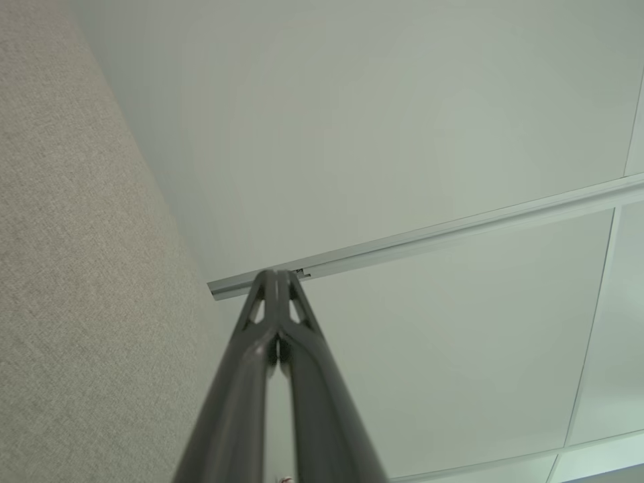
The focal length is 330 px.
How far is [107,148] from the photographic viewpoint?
299 millimetres

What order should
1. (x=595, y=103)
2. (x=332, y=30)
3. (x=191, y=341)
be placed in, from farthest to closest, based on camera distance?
(x=595, y=103) → (x=332, y=30) → (x=191, y=341)

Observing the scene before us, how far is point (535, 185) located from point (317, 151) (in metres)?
0.508

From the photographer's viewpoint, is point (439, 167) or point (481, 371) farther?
point (481, 371)

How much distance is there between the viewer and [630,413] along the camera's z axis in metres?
1.257

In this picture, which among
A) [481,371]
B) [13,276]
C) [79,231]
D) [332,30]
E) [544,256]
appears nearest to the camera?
[13,276]

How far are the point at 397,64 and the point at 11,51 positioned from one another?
605 millimetres

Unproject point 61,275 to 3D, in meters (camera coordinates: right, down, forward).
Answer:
(-0.170, 0.022, 0.194)

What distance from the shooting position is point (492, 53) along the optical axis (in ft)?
2.151

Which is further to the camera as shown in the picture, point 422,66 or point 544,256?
point 544,256

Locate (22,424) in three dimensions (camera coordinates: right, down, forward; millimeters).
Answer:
(-153, 94, 143)

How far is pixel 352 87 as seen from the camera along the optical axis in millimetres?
658

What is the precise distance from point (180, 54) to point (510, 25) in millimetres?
604

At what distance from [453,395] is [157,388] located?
110.2cm

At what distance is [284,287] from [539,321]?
1142 mm

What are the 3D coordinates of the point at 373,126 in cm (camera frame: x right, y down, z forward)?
(10.6, -23.6, 69.8)

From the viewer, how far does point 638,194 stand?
831 millimetres

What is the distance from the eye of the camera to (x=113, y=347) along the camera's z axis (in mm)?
223

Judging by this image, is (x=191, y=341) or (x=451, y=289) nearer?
(x=191, y=341)

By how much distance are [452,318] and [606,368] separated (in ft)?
2.179

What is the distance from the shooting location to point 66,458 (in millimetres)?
161

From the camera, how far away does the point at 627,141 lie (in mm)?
771

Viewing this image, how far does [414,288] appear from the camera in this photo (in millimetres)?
901
